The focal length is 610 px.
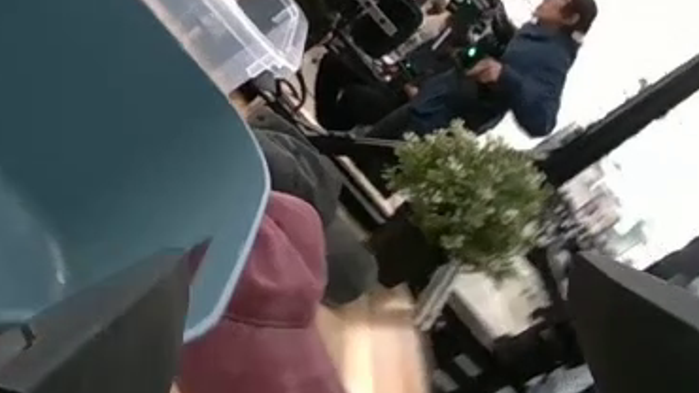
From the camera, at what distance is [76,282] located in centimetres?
30.2

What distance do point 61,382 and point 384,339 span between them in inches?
21.45

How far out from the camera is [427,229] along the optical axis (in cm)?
68.4

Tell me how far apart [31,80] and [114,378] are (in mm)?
263

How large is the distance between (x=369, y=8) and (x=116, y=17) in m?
0.319

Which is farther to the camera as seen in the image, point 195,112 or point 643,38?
point 643,38

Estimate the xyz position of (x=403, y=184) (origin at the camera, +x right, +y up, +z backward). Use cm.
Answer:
(6.1, 1.4, -70.4)

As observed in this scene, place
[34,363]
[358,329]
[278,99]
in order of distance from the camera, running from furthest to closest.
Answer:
[278,99] → [358,329] → [34,363]

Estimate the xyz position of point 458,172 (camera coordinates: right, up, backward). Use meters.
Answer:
(0.118, 0.026, -0.671)

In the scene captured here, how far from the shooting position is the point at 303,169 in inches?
21.49

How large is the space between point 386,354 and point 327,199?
0.508ft

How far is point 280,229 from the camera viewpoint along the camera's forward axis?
0.403 meters

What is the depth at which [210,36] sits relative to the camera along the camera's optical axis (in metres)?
0.307

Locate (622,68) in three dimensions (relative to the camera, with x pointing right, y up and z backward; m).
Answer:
(1.620, 0.759, -3.629)

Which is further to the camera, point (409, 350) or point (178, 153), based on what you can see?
point (409, 350)

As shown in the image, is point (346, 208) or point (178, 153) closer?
point (178, 153)

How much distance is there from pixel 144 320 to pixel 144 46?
0.781 ft

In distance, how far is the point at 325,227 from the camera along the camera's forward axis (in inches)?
21.50

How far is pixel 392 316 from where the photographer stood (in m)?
0.651

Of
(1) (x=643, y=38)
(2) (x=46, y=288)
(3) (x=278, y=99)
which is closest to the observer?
(2) (x=46, y=288)

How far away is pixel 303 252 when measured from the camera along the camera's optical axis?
39.8cm

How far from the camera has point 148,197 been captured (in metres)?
0.305

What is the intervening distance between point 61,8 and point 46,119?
55 mm
